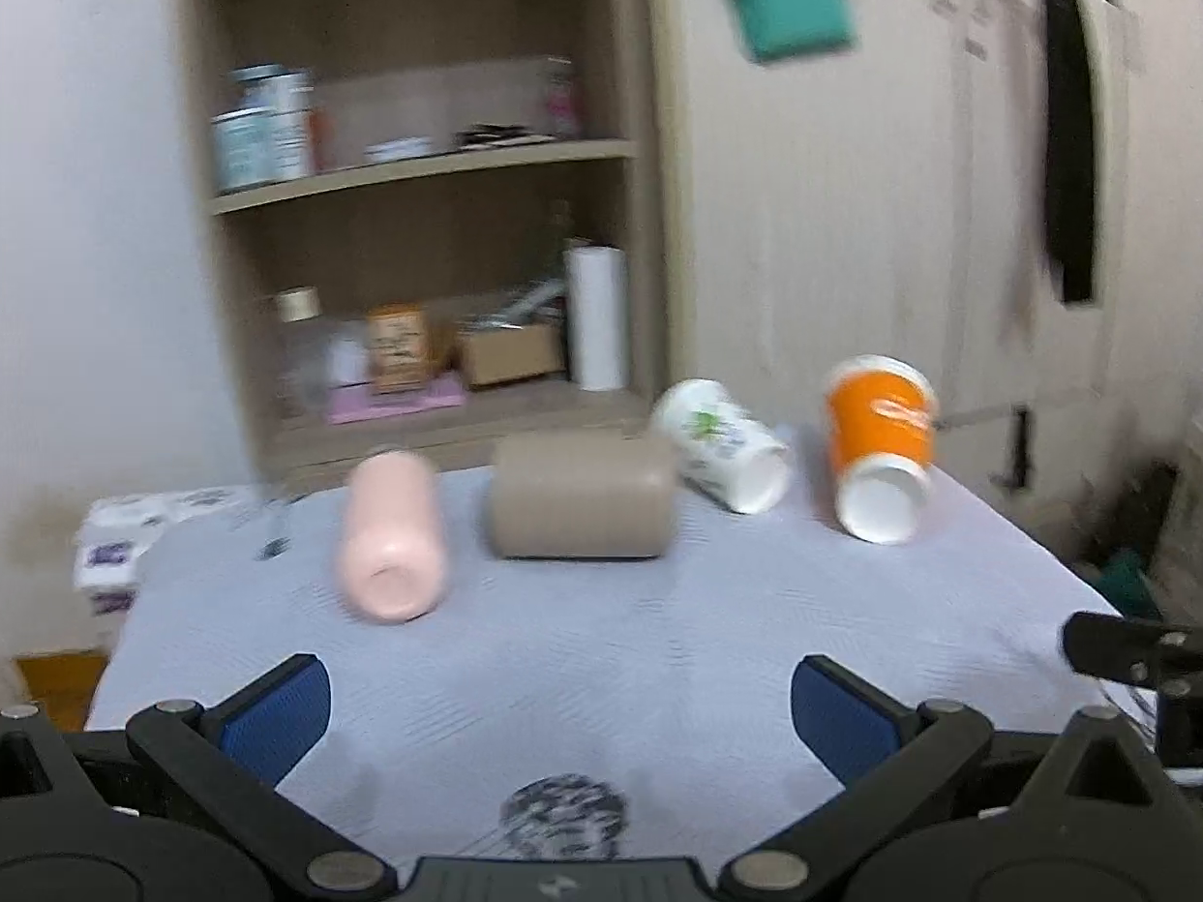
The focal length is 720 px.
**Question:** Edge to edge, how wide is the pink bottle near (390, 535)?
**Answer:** The breadth of the pink bottle near (390, 535) is about 2.2 inches.

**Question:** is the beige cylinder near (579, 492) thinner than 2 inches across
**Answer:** No

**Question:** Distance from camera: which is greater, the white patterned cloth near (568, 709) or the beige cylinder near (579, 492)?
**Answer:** Between the beige cylinder near (579, 492) and the white patterned cloth near (568, 709), the one that lies farther from the camera is the beige cylinder.

